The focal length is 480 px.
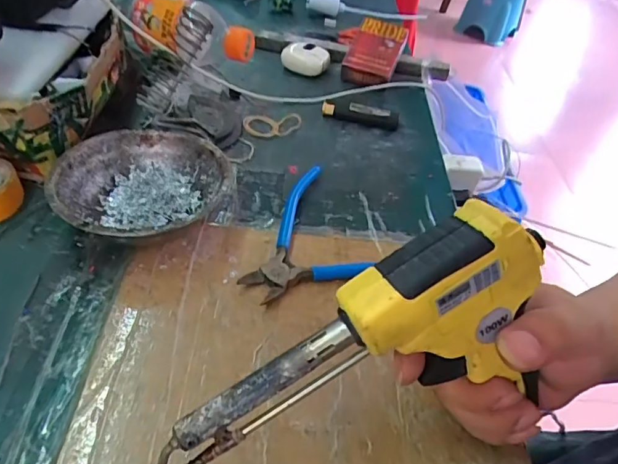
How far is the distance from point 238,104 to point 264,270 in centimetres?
22.6

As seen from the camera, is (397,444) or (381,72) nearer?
(397,444)

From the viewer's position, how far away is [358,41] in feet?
1.854

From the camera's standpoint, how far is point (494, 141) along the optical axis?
2.104ft

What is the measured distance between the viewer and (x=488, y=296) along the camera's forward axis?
0.694 feet

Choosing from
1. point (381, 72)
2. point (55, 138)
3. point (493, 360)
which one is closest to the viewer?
point (493, 360)

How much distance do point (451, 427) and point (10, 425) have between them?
250 mm

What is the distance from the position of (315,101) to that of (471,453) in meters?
0.373

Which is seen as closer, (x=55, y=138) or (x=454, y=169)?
(x=55, y=138)

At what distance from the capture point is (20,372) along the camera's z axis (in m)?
0.283

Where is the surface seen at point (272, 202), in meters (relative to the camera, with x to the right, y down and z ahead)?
(-0.031, -0.025, 0.410)

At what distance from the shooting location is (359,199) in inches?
16.70

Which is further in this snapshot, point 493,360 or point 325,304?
point 325,304

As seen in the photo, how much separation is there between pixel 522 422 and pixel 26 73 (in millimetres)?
431

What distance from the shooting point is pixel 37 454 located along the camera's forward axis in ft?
0.833

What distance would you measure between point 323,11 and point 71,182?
0.477m

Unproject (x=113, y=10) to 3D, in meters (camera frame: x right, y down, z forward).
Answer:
(-0.178, -0.201, 0.430)

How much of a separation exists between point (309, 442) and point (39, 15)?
402mm

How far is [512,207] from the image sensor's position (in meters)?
1.181

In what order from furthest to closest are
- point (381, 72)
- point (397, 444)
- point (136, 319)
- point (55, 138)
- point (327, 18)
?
point (327, 18), point (381, 72), point (55, 138), point (136, 319), point (397, 444)

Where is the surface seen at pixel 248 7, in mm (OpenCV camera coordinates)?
(-91, -333, 706)

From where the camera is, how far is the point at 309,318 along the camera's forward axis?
1.087 ft

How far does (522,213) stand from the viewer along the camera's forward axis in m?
1.187
